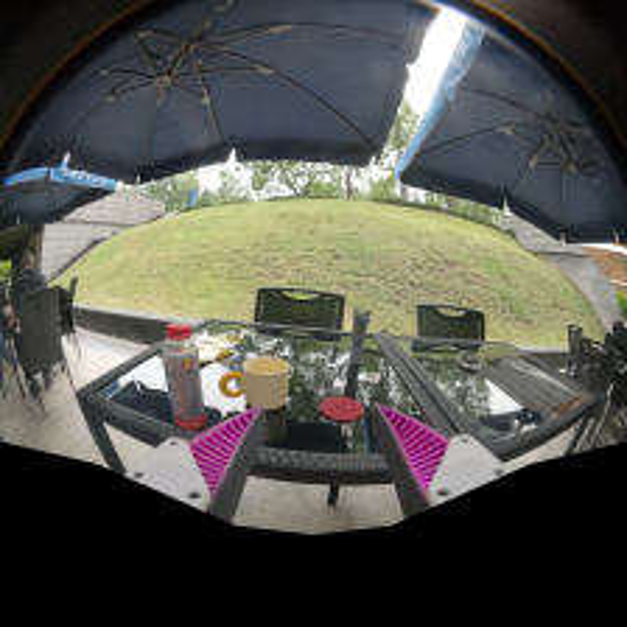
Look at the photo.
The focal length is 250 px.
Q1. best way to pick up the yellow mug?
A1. grip the handle, keep it upright

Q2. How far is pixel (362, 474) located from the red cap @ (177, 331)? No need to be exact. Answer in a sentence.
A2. I get 330 mm.

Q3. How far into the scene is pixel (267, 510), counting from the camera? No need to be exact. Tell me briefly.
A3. Estimated at 849 mm.

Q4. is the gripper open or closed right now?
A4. The gripper is open.

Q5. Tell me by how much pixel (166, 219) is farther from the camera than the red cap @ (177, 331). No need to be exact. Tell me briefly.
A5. Estimated 4547 mm.

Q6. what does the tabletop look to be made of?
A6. dark reflective glass

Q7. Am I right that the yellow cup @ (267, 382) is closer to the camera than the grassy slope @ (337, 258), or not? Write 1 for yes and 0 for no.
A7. 1

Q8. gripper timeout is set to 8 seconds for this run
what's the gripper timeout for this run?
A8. It's set to 8 seconds.

